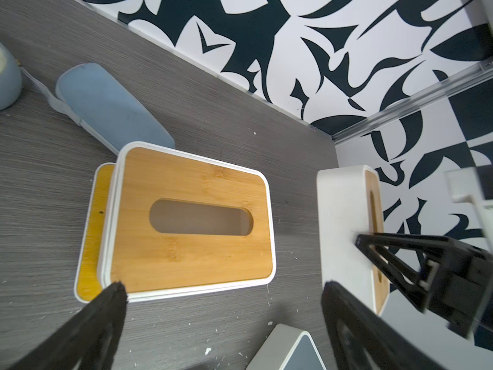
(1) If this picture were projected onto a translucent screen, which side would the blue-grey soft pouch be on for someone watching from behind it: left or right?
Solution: right
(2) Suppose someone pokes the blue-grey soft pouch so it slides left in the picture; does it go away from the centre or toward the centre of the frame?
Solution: away from the centre
